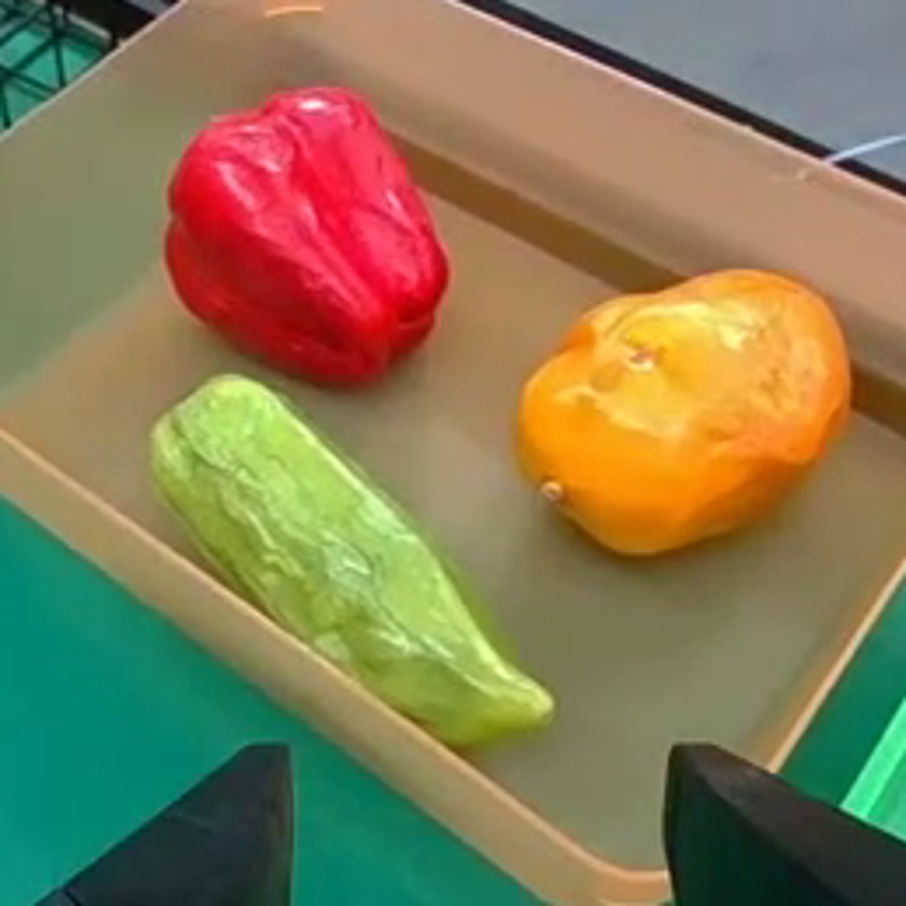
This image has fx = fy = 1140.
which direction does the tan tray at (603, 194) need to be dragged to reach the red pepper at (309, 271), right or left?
left
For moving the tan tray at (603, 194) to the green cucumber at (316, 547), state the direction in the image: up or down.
down
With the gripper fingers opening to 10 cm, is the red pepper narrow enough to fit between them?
yes
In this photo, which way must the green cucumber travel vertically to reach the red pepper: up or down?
up
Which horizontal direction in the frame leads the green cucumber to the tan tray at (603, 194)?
right
